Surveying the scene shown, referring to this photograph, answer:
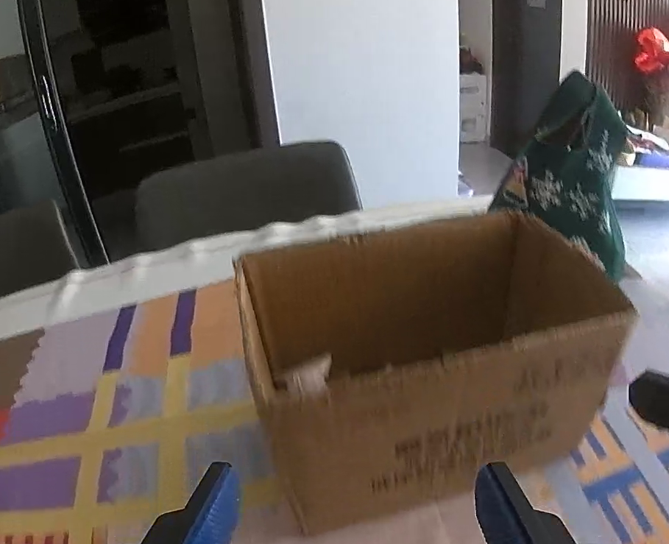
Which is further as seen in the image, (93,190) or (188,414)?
(93,190)

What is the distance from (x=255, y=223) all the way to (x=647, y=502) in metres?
0.654

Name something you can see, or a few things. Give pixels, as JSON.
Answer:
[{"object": "open cardboard box", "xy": [437, 362]}]

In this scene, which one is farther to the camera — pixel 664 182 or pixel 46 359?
pixel 664 182

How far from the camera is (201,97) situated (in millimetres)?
1495

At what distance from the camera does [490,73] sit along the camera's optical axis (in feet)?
10.590

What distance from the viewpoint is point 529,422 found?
256 millimetres

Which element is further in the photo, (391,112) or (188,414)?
(391,112)

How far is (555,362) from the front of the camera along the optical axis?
0.748 ft

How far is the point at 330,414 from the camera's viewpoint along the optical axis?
209mm

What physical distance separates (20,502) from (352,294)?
1.197 ft

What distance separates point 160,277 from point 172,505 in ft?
1.251

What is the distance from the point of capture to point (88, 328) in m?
0.538

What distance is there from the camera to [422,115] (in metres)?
1.427

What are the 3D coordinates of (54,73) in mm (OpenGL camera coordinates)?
(-937, 716, -1219)

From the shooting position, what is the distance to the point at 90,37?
110.93 inches

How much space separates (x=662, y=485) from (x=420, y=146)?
53.46 inches

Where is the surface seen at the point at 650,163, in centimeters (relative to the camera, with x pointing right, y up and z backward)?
(166.9, 66.8, -196.4)
